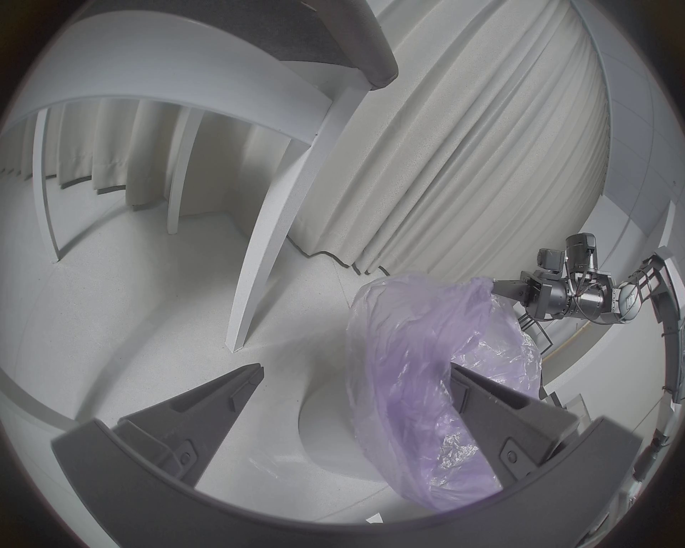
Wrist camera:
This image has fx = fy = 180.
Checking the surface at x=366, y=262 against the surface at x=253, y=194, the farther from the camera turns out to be the surface at x=366, y=262.
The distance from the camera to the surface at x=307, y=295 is 0.530 meters.
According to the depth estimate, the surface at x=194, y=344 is 0.269 meters from the camera.
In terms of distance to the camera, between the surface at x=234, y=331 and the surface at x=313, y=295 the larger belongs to the surface at x=313, y=295.
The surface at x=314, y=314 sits 0.494 meters from the camera.
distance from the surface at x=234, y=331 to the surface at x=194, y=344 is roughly 0.101 meters
